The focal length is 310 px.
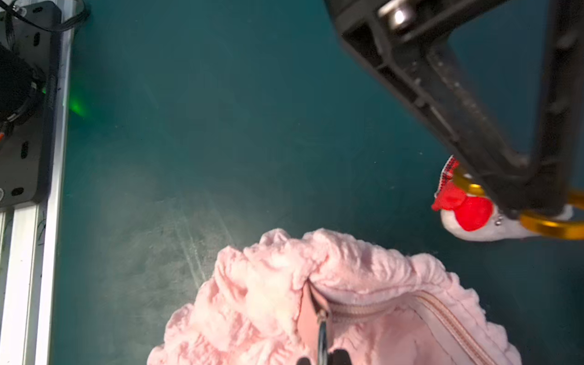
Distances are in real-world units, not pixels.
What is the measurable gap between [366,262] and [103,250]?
220 millimetres

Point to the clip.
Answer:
(566, 227)

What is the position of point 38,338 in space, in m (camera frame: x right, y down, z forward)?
(-0.190, 0.110, 0.235)

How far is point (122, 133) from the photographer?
286 millimetres

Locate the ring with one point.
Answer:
[322, 351]

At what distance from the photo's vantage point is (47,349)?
232mm

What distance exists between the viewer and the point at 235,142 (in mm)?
266

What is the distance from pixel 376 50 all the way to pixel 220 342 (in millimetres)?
132

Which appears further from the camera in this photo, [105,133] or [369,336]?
[105,133]

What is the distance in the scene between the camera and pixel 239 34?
0.303 metres

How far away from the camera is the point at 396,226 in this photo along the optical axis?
0.223 metres

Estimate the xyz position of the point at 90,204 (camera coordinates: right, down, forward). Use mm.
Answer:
(-168, 18, 267)

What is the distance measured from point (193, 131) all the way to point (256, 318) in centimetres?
18.3

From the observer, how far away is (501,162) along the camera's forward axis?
8.9cm

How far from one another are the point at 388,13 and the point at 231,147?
0.200 meters

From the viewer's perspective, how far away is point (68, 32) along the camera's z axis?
0.335 m

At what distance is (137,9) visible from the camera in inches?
13.09

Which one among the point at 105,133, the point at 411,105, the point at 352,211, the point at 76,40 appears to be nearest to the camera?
the point at 411,105

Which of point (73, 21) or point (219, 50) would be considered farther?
point (73, 21)
